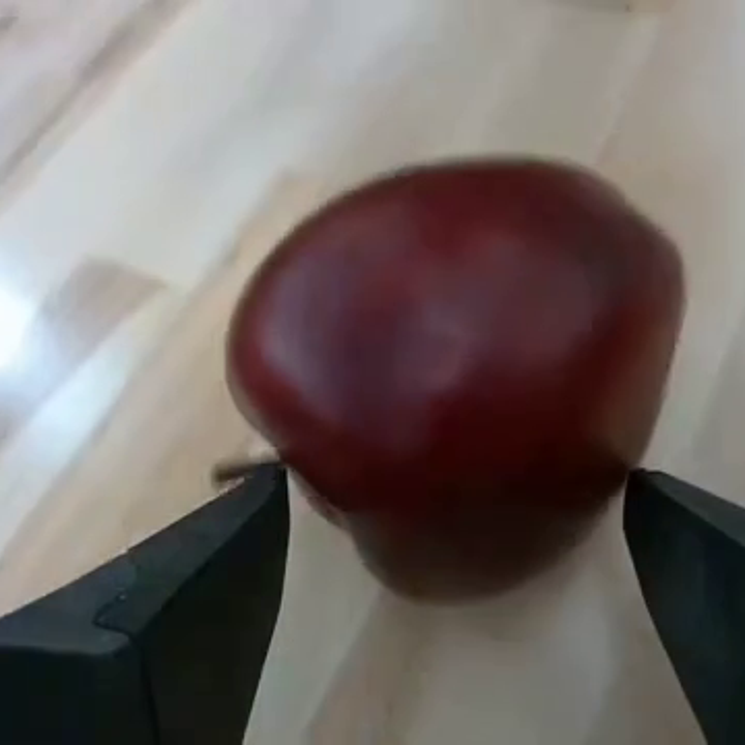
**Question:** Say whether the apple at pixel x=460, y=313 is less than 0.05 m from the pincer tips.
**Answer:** yes

